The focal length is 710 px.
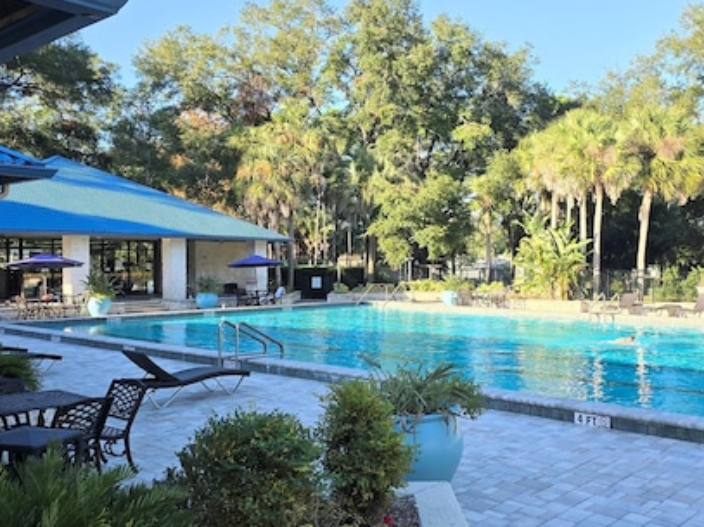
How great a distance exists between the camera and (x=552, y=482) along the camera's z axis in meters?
6.09

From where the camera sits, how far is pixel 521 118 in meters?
38.8

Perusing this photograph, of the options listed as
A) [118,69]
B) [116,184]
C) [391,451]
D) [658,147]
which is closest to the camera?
[391,451]

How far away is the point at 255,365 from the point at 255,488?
28.7ft

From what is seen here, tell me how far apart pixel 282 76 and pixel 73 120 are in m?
12.1

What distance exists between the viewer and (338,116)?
3906cm

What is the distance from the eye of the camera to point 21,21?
2443 mm

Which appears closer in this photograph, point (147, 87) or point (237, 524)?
point (237, 524)

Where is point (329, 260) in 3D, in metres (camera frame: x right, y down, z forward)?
(-1.31, -0.21, 42.56)

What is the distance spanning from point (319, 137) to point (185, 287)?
978 centimetres

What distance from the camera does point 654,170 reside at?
2778 centimetres

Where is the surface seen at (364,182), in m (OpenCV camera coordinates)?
(0.62, -4.10, 35.94)

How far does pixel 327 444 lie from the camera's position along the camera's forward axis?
4.45m

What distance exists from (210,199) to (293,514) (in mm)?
38541

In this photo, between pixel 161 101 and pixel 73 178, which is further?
pixel 161 101

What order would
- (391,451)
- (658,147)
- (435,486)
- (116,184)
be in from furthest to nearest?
(116,184)
(658,147)
(435,486)
(391,451)

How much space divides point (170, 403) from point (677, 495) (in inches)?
254

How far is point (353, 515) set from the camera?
13.9 feet

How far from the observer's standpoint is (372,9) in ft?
125

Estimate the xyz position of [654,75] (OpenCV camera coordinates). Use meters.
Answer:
(18.00, -11.21, 41.67)

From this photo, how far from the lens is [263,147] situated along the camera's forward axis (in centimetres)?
3328

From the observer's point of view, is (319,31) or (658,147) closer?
(658,147)

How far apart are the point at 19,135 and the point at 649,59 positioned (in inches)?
1372
